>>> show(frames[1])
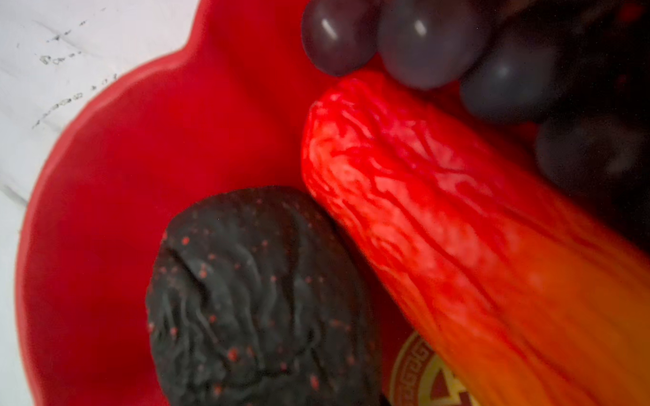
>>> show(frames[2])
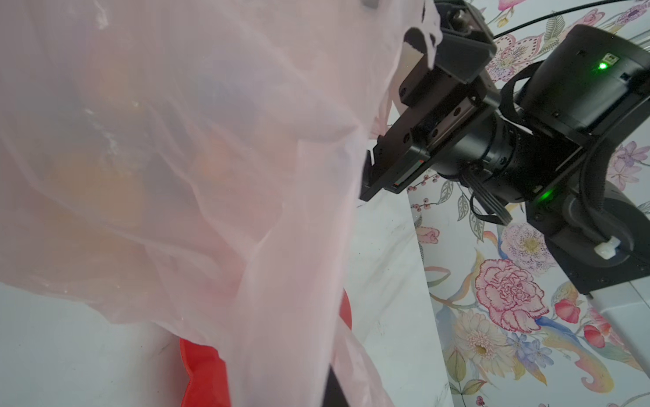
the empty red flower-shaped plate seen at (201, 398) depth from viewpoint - 22.7 cm
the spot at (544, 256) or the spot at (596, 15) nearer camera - The spot at (596, 15)
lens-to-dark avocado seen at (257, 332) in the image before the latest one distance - 6.0 cm
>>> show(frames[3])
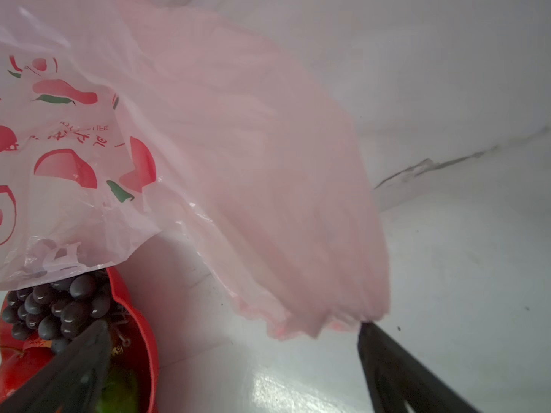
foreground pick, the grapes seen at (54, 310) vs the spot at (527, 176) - The spot at (527, 176)
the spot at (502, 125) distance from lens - 15.6 cm
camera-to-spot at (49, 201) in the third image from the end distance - 6.8 cm
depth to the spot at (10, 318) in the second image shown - 18.7 cm
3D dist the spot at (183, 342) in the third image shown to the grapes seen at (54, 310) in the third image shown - 11.0 cm
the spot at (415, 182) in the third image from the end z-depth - 6.5 cm
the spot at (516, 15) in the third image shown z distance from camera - 15.5 cm
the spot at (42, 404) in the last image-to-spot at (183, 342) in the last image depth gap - 16.2 cm
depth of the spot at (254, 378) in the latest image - 19.7 cm
